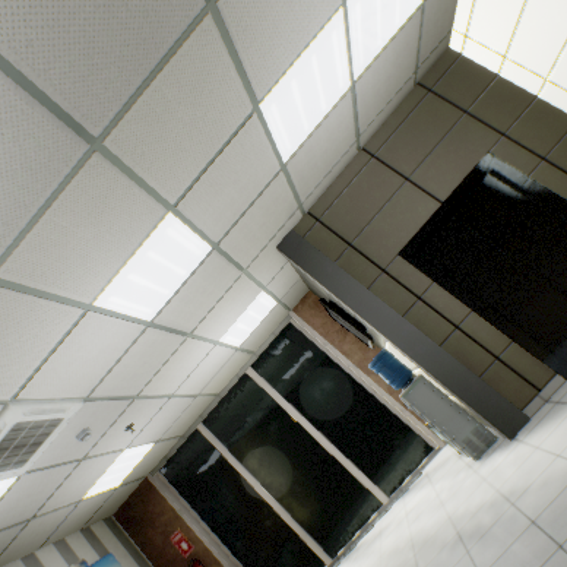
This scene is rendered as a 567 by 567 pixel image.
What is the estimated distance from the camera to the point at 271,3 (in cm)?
305

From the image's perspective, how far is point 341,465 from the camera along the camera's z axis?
7.80m

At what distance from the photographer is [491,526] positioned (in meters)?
3.58

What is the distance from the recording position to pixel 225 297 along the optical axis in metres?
5.58

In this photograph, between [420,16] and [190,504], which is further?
[190,504]

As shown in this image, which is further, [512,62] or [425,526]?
[512,62]

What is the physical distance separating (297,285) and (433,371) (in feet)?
9.85

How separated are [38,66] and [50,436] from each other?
3462mm

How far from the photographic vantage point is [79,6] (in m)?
2.09

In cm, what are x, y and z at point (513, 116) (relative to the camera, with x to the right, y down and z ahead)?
(255, -185, 559)

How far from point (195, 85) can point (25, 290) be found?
5.54 ft

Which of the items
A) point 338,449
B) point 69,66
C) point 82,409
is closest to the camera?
point 69,66

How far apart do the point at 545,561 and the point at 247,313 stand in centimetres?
458

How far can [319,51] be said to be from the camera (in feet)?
12.5

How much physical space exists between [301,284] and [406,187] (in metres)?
2.65

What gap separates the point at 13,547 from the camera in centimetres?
550

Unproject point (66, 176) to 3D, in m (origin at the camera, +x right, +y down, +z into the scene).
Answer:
(-1.24, -0.60, 2.61)

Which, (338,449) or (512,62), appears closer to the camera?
(512,62)

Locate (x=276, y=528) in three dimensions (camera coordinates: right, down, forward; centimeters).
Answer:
(-14, 421, 777)

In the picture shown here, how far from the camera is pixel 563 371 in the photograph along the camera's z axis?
4.88 m

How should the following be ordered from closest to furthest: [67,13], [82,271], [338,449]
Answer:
[67,13] < [82,271] < [338,449]

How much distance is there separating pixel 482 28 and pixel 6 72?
500 cm

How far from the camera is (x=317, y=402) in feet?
26.6
